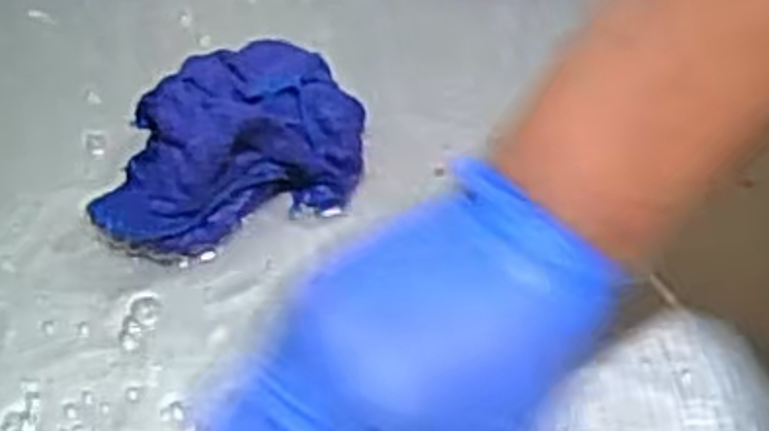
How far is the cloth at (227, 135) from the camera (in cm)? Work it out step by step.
Edges: (87, 207), (366, 116)
True size ≈ 10.8 cm
Size in pixels = sqrt((366 - 87)^2 + (207 - 116)^2) = 293 px
Focal length ≈ 1240 px
Depth = focal length * true size / size in pixels = 1240 * 10.8 / 293 = 45.7 cm
